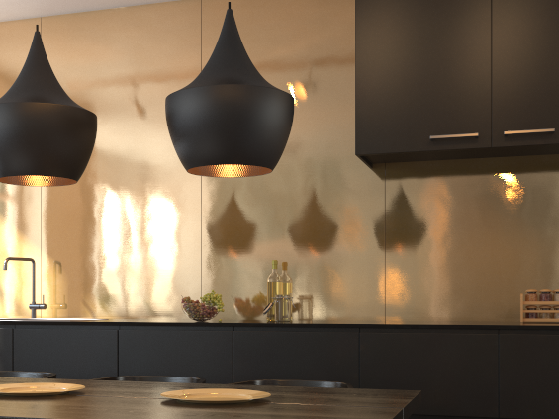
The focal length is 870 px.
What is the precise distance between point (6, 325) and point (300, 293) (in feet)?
5.40

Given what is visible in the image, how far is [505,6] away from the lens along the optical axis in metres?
4.37

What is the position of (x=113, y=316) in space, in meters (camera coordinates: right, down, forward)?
(-1.01, 0.65, 5.24)

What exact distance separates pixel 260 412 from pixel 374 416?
1.05 feet

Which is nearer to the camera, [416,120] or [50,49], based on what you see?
[416,120]

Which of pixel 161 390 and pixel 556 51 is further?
pixel 556 51

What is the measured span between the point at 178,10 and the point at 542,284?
2.61m

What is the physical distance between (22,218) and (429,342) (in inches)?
109

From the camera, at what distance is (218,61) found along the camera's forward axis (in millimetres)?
2778

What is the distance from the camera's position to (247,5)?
521cm

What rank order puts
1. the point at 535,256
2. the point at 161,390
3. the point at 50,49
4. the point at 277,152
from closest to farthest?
the point at 277,152
the point at 161,390
the point at 535,256
the point at 50,49

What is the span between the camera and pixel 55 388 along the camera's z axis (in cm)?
303

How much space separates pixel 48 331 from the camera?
457cm

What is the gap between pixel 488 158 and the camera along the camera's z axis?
478 cm

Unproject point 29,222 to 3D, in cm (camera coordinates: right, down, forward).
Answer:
(-158, 8, 545)

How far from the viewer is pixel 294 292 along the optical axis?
497 cm

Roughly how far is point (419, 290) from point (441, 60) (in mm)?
1215

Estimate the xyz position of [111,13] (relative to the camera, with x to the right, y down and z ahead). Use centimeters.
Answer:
(-103, -120, 544)

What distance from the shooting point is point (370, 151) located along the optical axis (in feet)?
14.6

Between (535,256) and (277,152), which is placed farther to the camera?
(535,256)

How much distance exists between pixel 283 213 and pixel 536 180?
1362mm

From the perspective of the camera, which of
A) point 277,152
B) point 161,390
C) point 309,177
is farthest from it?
point 309,177

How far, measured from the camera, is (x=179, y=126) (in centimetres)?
271
